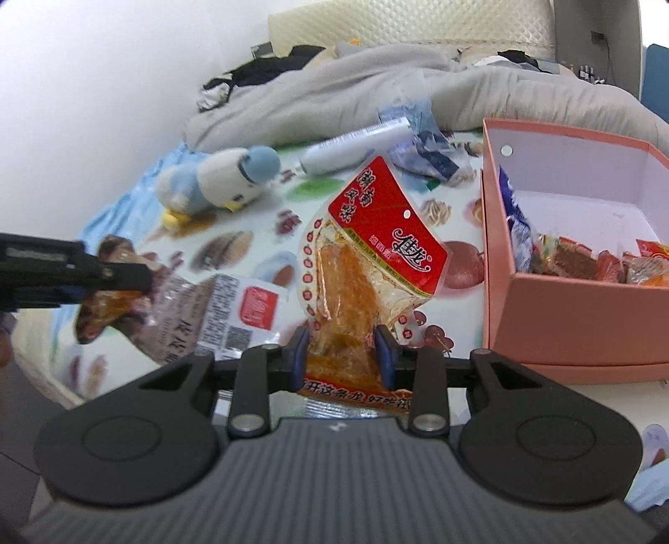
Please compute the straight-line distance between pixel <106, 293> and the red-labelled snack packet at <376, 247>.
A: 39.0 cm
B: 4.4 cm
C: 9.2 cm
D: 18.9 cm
D
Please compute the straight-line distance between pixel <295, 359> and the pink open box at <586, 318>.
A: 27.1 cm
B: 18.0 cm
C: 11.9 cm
B
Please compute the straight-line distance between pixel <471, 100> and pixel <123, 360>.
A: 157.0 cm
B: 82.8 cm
B
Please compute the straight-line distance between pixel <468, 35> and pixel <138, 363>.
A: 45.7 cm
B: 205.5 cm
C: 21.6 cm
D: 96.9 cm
B
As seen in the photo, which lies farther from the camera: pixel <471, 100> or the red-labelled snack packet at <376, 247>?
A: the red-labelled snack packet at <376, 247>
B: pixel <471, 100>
B
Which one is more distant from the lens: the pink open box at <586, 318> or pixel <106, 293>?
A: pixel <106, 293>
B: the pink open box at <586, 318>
A
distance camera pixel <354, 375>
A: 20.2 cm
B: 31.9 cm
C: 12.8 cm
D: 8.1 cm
C
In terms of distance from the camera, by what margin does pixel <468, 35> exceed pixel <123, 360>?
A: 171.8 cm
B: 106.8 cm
B
